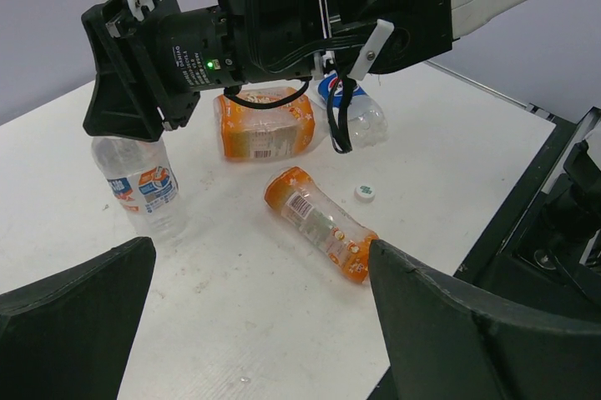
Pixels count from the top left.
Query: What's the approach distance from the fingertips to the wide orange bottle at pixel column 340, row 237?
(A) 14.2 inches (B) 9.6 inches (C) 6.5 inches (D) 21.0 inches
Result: (C)
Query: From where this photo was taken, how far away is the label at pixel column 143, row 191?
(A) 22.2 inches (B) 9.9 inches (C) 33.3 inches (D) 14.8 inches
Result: (D)
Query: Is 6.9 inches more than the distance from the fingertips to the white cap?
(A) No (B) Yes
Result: (A)
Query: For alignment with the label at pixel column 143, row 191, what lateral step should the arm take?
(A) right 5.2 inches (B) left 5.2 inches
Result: (B)
